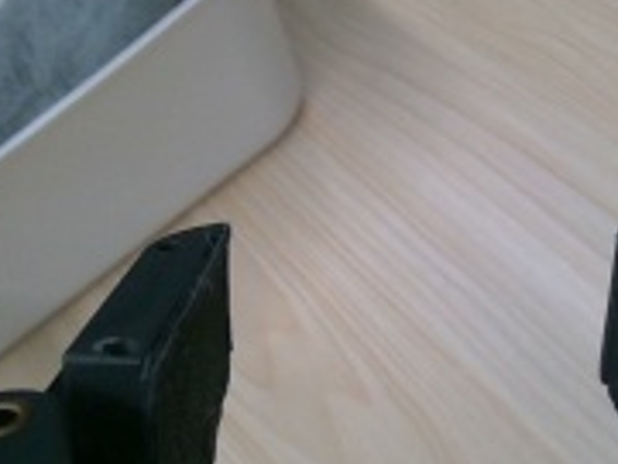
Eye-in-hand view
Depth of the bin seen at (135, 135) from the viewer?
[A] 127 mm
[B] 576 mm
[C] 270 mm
C
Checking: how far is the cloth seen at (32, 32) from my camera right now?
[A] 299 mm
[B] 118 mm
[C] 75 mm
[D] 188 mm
A
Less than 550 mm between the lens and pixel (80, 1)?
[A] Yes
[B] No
A
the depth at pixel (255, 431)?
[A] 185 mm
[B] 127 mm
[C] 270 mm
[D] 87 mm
C
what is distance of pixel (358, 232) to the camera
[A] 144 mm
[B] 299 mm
B
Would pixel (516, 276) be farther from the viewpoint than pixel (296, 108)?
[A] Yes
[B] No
B
